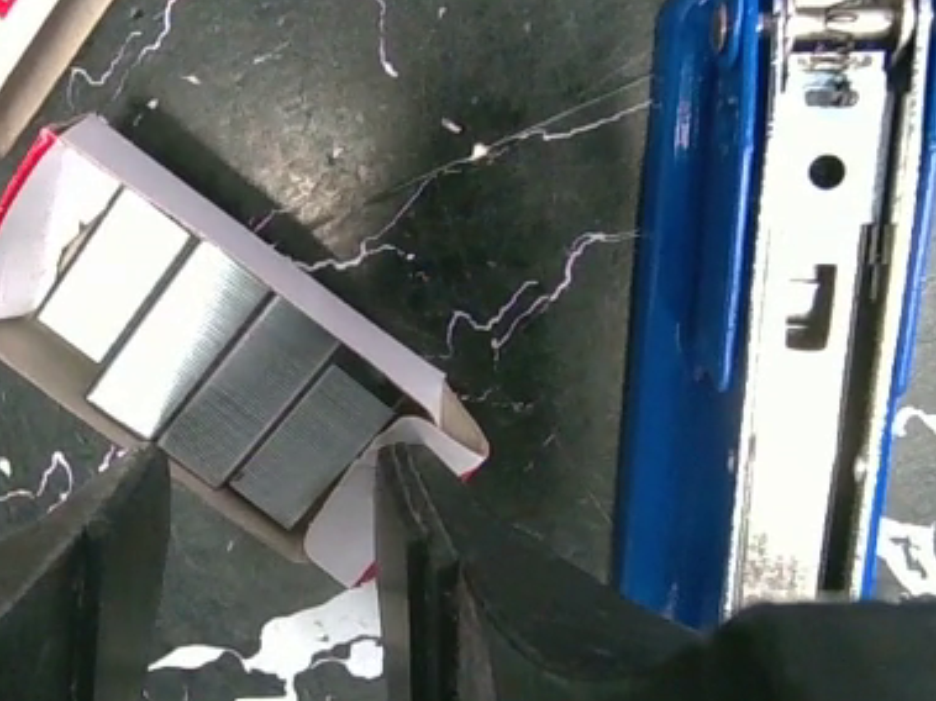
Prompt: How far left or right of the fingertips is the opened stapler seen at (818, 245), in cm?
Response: right 6.4

